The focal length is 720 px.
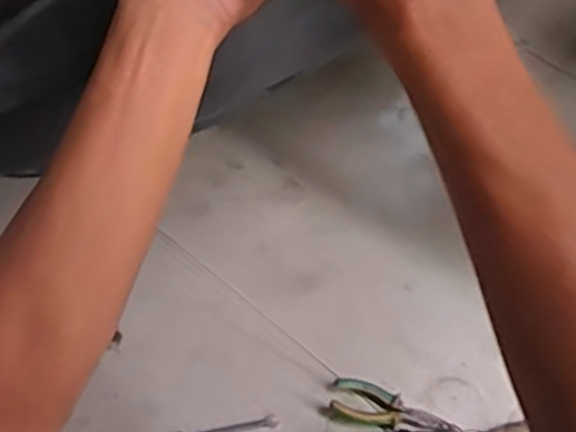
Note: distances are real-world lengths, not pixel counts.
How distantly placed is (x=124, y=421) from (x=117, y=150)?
0.600 m

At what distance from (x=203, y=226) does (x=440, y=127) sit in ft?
2.347

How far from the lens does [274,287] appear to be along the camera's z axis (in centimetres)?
97.8

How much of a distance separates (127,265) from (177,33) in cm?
12.8

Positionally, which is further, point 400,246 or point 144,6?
point 400,246

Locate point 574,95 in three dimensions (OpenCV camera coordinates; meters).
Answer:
(0.436, -0.184, 1.105)

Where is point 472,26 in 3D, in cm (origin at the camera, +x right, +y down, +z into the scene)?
(8.2, -8.4, 32.1)

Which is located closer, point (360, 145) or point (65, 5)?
point (65, 5)

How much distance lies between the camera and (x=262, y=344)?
94.6 cm

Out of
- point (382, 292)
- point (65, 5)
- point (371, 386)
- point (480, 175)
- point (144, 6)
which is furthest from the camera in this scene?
point (382, 292)

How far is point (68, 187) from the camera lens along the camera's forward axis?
14.86 inches

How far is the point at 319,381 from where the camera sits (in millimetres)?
911

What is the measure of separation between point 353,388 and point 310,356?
75mm

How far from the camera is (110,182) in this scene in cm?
38.1

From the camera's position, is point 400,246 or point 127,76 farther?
point 400,246

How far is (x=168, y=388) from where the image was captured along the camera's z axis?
3.013ft

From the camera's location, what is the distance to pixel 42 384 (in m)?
0.384

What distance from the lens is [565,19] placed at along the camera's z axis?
1.156 metres

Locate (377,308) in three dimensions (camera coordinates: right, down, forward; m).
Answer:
(0.119, 0.125, 0.963)

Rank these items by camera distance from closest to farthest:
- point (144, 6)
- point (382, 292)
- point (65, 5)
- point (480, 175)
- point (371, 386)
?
point (480, 175), point (144, 6), point (65, 5), point (371, 386), point (382, 292)

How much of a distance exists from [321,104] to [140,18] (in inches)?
27.34

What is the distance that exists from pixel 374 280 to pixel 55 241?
658mm

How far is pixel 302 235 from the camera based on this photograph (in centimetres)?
101.7
